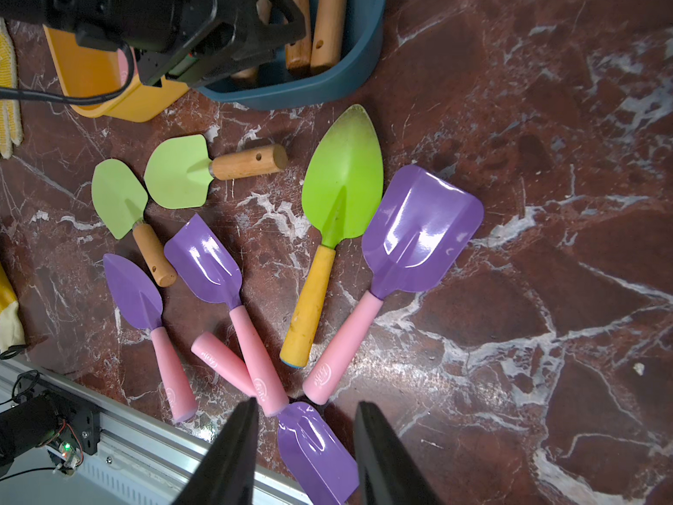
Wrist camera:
Which edge of the purple shovel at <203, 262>, left or right as the camera sees it, should a person grab to hold it at the end nearest the gripper? right
To shift a zoomed-in viewing window from the purple shovel over to the purple blade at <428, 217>, would the window move right or left? right
If I add a logo on one half, which half keeps it off the part of the yellow-orange rounded plastic tub at <85, 68>, left or right? right
